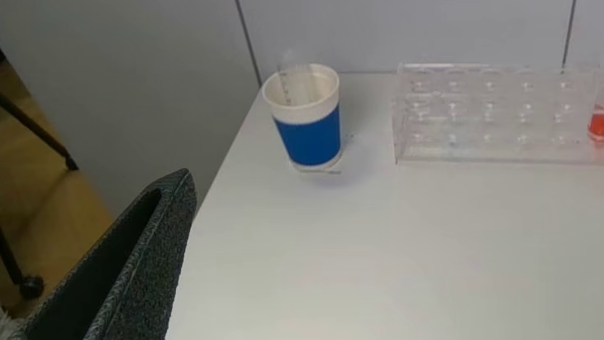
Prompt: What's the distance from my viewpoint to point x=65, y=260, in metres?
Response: 1.803 metres.

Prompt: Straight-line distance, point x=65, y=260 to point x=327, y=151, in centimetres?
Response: 148.6 centimetres.

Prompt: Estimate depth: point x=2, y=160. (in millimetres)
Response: 2289 millimetres.

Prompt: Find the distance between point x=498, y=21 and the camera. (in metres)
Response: 0.624 metres.

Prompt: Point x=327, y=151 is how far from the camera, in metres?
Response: 0.578 metres.

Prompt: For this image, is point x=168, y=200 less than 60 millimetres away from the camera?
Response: No.

